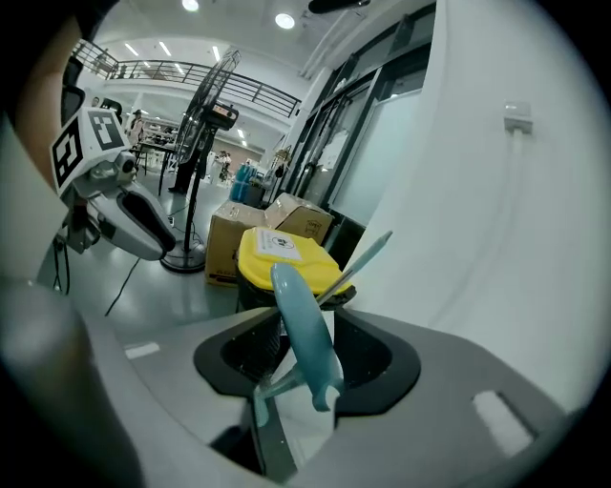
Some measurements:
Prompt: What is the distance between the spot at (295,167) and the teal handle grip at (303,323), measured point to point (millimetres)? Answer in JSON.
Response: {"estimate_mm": 3155}

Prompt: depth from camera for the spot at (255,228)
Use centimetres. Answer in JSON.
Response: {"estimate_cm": 58.5}

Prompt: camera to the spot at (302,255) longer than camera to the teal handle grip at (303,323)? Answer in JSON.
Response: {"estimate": true}

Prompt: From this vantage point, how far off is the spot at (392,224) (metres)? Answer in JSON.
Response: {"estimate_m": 0.428}

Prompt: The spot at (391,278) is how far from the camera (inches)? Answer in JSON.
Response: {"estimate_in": 15.6}

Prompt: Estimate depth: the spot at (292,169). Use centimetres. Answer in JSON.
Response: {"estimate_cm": 304.6}

